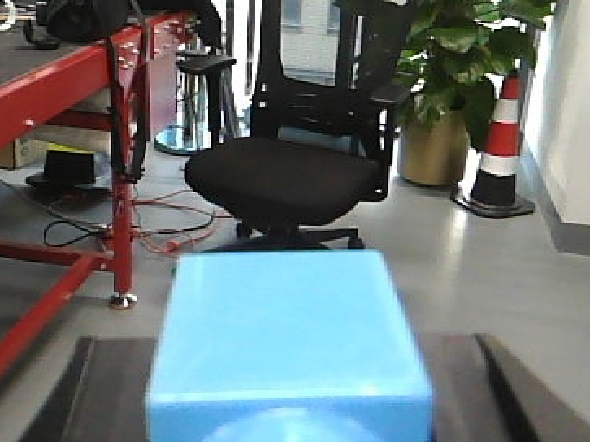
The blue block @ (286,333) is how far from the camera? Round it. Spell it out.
nine centimetres
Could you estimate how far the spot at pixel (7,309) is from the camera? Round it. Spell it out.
two hundred sixteen centimetres
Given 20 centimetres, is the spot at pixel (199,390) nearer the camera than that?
yes
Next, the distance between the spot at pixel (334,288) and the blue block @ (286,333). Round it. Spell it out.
one centimetre
